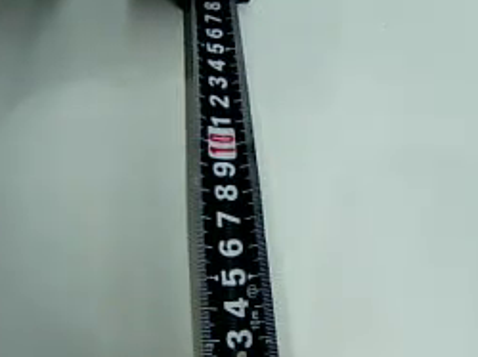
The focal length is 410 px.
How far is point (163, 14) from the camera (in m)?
0.189
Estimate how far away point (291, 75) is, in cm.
17.1
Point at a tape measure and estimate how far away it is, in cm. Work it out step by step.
Location: (234, 310)
Edge pixels: (192, 219), (261, 212)
Size in the image = √((261 - 192)² + (219 - 212)²) = 69 px
Physical size ≈ 2.3 cm
Distance from the camera = focal length × physical size / size in the image = 410 × 2.3 / 69 = 13.7 cm
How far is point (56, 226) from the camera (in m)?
0.153
